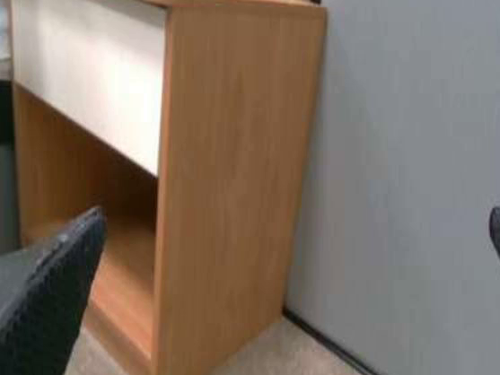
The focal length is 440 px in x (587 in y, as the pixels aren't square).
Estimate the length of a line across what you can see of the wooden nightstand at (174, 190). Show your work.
True size ≈ 50.4 cm
Edge pixels: (17, 165), (299, 210)
Apparent size = √((299 - 17)² + (210 - 165)²) = 286 px
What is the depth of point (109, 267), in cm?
76.3
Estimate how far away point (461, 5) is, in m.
0.538
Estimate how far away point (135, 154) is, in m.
0.536
